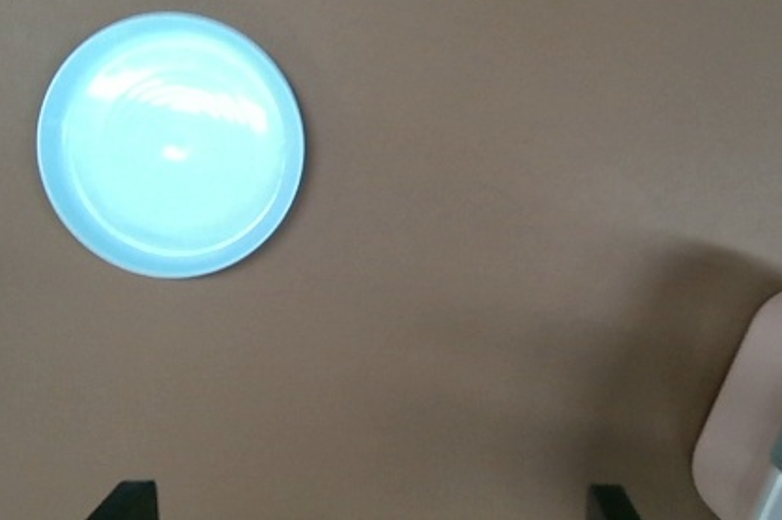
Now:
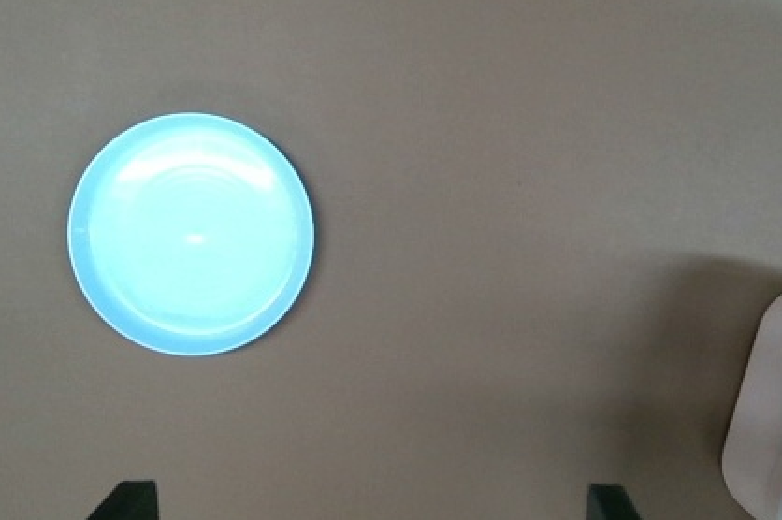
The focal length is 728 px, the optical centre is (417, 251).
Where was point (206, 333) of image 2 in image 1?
[175, 255]
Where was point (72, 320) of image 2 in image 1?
[31, 222]
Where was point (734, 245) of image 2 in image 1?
[737, 237]
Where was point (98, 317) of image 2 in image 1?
[60, 222]
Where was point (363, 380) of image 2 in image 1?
[335, 326]
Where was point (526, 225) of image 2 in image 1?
[527, 186]
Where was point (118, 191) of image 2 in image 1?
[98, 90]
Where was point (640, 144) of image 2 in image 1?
[656, 119]
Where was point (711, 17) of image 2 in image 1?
out of view
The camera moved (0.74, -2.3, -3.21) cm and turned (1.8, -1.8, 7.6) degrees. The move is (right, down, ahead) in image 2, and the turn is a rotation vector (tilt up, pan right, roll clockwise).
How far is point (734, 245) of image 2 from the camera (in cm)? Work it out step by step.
Same point in image 1: (737, 237)
Lens distortion: small
With the camera's turn undone = (737, 237) rotated by (-1.8, 1.8, -7.6) degrees = (761, 215)
Parallax in y = 215 - 245 = -30 px
Pixels from centre = 215 - 251 = -36 px
Depth = (focal length × move down - pixels from centre × move ahead) / parallax = (728 × (-2.3) - (-36) × (-3.21)) / (-30) = (-1674.4 - 115.56) / (-30) = -1789.96 / (-30) = 59.7 cm
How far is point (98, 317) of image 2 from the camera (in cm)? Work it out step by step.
Same point in image 1: (60, 222)
Lens distortion: small
With the camera's turn undone = (60, 222) rotated by (-1.8, 1.8, -7.6) degrees = (89, 290)
Parallax in y = 290 - 317 = -27 px
Pixels from centre = 290 - 251 = 39 px
Depth = (focal length × move down - pixels from centre × move ahead) / parallax = (728 × (-2.3) - 39 × (-3.21)) / (-27) = (-1674.4 - (-125.19)) / (-27) = -1549.21 / (-27) = 57.4 cm
